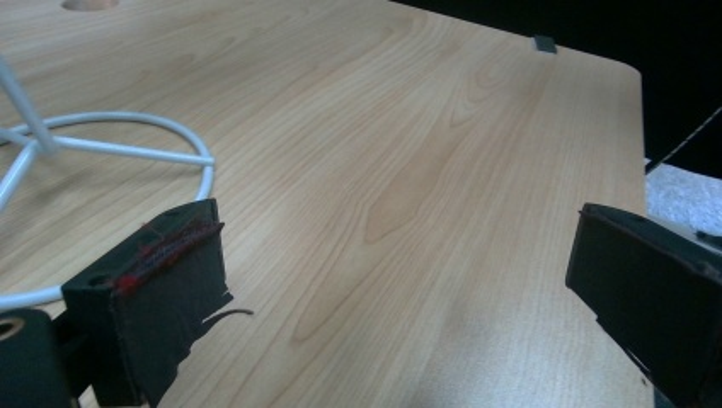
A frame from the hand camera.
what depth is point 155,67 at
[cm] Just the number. 28.8
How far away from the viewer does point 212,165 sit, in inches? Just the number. 7.9
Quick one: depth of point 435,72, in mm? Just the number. 327
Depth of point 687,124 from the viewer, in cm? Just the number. 101.8
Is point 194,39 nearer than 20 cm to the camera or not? No
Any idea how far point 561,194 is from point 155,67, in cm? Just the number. 30.6
